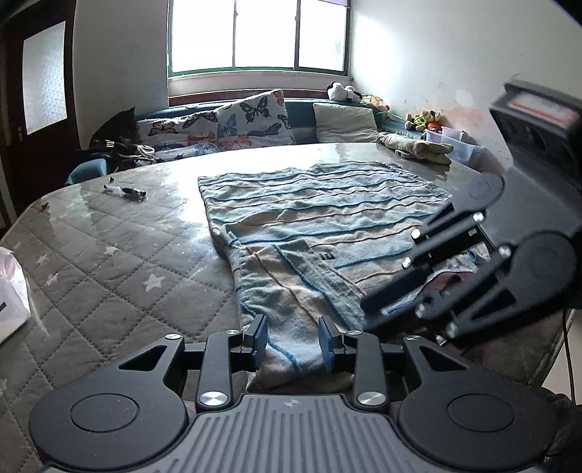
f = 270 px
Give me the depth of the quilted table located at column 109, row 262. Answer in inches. 9.9 inches
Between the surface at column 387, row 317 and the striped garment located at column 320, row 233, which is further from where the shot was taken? The striped garment located at column 320, row 233
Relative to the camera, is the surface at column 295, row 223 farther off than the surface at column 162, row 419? Yes
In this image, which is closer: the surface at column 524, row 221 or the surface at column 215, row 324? The surface at column 524, row 221
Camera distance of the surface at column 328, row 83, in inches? 102.0 inches
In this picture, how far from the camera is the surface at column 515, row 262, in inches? 4.3 inches
